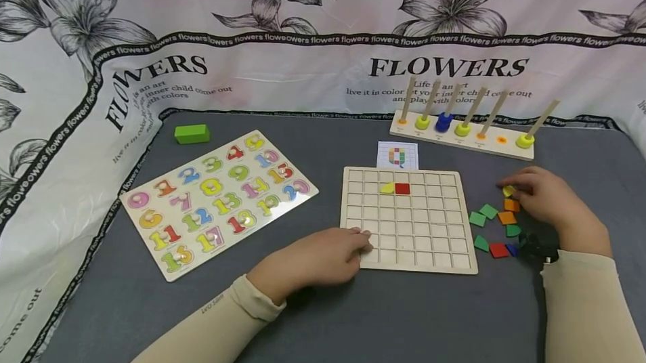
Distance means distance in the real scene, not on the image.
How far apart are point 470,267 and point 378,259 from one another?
0.147m

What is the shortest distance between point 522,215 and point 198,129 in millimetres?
647

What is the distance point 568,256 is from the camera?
441 mm

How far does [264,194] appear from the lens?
61.7 cm

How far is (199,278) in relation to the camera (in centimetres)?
53.5

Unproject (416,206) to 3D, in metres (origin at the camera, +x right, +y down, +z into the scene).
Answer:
(0.170, 0.051, 0.591)

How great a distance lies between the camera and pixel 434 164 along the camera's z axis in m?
0.649

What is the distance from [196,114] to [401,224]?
54.2 cm

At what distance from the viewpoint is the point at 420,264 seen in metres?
0.523

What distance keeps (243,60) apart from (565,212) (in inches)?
24.59

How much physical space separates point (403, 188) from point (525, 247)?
0.225m

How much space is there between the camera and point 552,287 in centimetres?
45.0

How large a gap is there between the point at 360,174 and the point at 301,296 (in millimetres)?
271

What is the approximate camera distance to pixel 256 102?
0.737 meters

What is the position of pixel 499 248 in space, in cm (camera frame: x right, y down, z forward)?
(29.1, 12.3, 53.2)

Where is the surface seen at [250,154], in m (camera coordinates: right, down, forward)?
(-0.147, -0.060, 0.673)

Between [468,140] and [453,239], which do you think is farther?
[468,140]

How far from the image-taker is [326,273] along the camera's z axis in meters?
0.418

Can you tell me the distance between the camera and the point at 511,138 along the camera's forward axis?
66.8cm

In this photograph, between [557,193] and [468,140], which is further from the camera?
[468,140]
